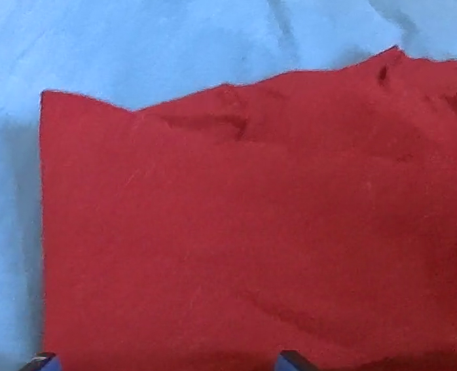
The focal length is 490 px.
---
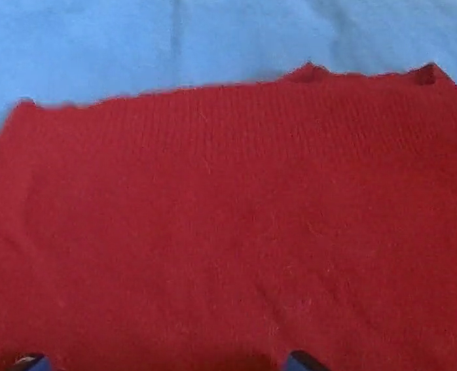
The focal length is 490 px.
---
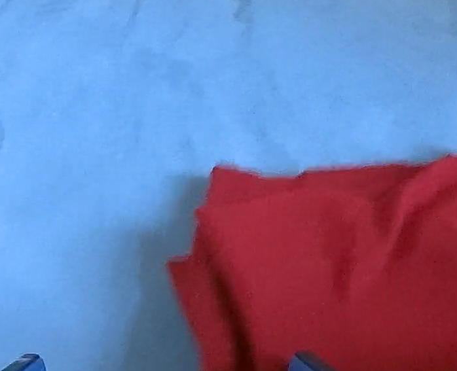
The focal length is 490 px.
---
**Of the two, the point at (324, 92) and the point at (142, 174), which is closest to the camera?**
The point at (142, 174)

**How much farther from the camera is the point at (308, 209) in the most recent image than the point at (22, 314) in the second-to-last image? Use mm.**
84 mm

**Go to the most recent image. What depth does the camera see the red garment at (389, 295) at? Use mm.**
Around 206 mm

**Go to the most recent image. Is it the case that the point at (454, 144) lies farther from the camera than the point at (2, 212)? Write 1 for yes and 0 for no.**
1

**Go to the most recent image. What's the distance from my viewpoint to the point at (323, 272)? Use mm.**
Around 210 mm

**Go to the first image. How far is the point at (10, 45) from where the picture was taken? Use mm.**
Around 336 mm

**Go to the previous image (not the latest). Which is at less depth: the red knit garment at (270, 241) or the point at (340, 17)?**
The red knit garment at (270, 241)

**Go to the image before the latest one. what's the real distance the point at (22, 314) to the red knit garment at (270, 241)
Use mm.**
Around 95 mm

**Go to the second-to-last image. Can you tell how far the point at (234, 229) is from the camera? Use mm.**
Around 186 mm

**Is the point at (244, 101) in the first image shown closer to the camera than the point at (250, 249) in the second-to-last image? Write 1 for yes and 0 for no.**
0

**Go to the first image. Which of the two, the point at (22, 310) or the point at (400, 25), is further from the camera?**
The point at (400, 25)

